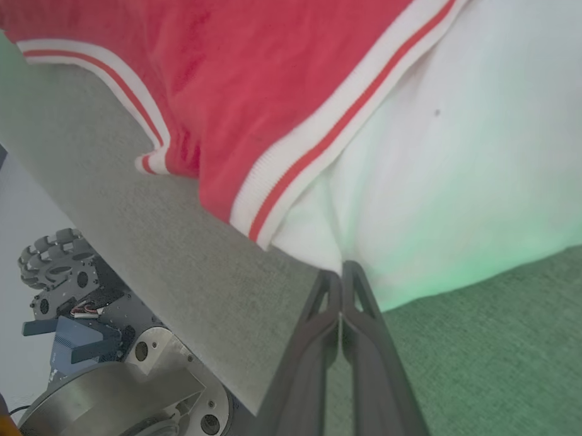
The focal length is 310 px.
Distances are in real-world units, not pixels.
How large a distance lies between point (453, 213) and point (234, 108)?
9.0cm

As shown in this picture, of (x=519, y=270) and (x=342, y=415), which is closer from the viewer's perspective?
(x=519, y=270)

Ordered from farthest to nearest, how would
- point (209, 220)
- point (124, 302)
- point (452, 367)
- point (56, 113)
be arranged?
point (124, 302), point (56, 113), point (209, 220), point (452, 367)

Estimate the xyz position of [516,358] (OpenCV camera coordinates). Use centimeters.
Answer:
(8.2, 5.2, 10.3)

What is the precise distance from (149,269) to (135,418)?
198 millimetres

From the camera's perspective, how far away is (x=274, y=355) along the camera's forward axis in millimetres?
152

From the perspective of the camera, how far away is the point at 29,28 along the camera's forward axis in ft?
0.71

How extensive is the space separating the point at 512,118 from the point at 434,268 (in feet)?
0.18

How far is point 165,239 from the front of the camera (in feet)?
0.61

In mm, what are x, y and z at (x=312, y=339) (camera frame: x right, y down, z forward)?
(5, 28, 72)

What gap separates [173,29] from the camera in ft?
0.46

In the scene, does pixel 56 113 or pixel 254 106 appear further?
pixel 56 113

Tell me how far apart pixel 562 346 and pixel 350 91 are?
0.385ft

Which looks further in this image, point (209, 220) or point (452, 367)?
point (209, 220)

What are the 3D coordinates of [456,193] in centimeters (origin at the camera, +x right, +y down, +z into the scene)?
(5.4, -0.8, 9.6)

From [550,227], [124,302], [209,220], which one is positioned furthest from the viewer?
[124,302]

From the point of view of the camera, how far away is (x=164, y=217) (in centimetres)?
18.4

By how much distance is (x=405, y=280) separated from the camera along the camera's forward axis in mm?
105

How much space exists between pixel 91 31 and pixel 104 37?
1.4 cm

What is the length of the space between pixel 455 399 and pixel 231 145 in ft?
0.43

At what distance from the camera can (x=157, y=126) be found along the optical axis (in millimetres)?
169

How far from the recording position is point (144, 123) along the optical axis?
0.574 feet

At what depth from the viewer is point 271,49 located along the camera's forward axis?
123mm
